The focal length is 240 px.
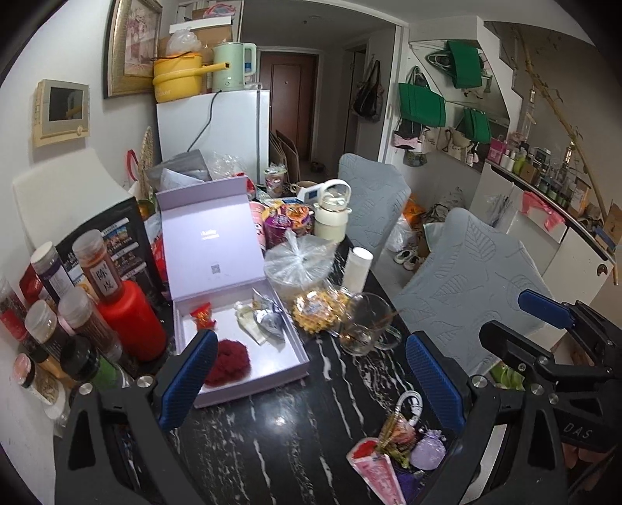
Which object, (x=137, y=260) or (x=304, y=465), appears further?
(x=137, y=260)

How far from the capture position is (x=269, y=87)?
116.12 inches

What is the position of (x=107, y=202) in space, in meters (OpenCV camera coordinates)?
(-0.531, -0.160, 0.447)

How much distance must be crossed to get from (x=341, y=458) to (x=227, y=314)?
37.6cm

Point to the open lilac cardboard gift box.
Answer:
(248, 373)

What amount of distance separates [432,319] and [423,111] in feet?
5.36

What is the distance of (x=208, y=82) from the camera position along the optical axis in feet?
2.68

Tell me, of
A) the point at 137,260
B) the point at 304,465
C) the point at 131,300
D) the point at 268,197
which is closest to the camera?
the point at 304,465

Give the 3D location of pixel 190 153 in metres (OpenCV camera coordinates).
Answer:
(-0.324, -0.299, 0.545)

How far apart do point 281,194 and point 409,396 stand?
0.83 metres

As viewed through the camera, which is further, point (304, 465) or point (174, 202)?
point (174, 202)

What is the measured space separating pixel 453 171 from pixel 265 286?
2.12 m

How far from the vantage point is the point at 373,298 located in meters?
0.44

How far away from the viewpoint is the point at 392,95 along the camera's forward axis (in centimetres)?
149.7

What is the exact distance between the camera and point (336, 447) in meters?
0.31

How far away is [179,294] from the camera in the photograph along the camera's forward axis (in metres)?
0.46

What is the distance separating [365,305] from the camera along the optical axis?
0.45 m

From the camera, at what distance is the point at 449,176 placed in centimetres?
186.3
